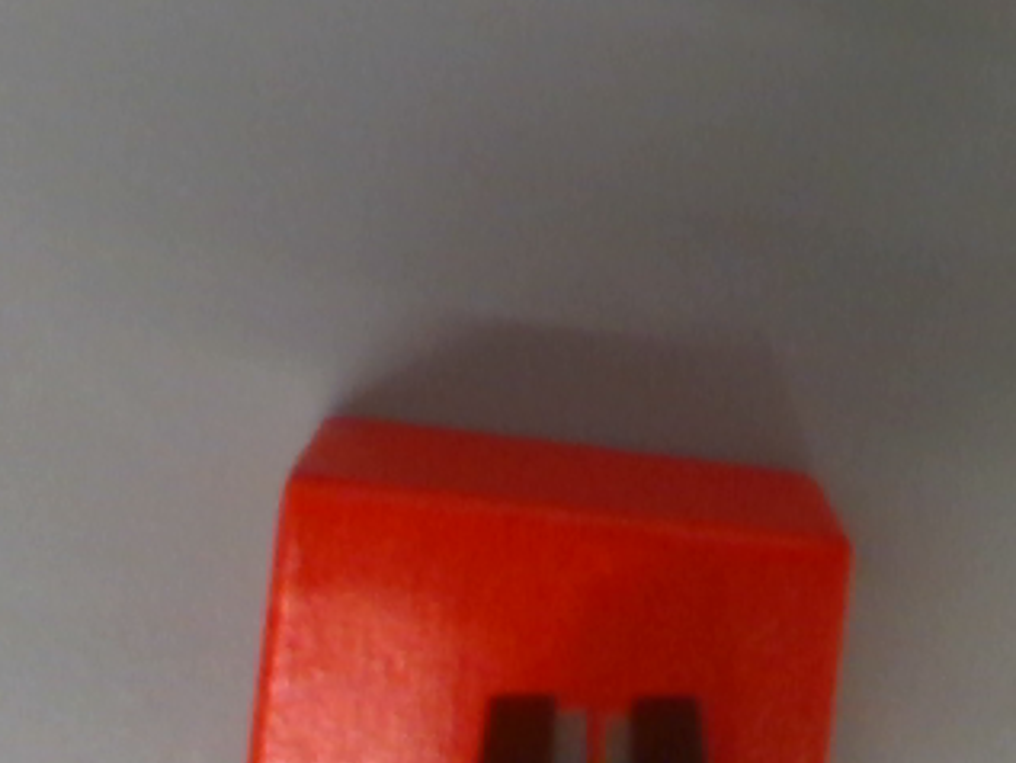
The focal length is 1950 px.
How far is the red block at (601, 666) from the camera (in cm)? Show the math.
Real size ≈ 4.4 cm
Endpoints: (263, 627), (836, 693)
Size in the image = √((836 - 263)² + (693 - 627)²) = 577 px
Depth = focal length × real size / size in the image = 1950 × 4.4 / 577 = 14.9 cm
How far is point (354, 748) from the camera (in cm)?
14.9
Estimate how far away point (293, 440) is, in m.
0.167
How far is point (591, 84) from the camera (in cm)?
16.5
